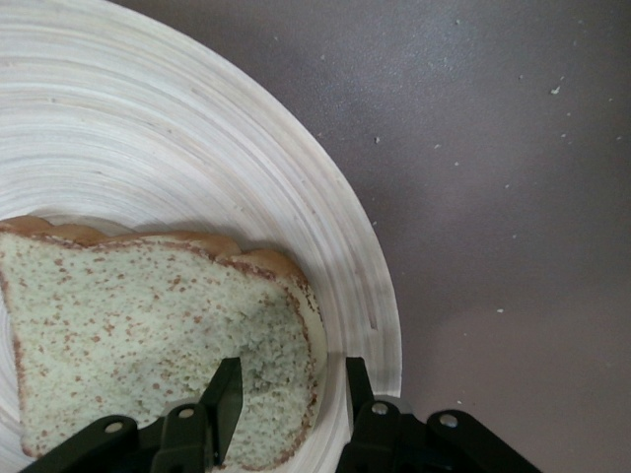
Q1. Estimate how far the point at <603, 69> lies from the point at <8, 255> in the physical scene. [m] Reply in plain English.
A1. Roughly 0.273 m.

Q2. the point at <241, 203> further from lens than the point at <427, 272>
A2. no

Q3. Given the point at <8, 255> and the point at <112, 24>, return the one farther from the camera. Reply in plain English.
A3. The point at <8, 255> is more distant.

Q4. At what distance from the camera does the point at <329, 193> appear (m)? Reply in plain English.
A4. I'd say 0.143 m.

Q5. how far is it the point at <112, 24> to the point at <329, 193>
[m] Reply in plain English.
A5. Straight line: 0.097 m.

Q6. Tell me the distance between the camera and the point at <603, 69>. [m] Reply in plain English.
A6. Close to 0.170 m.

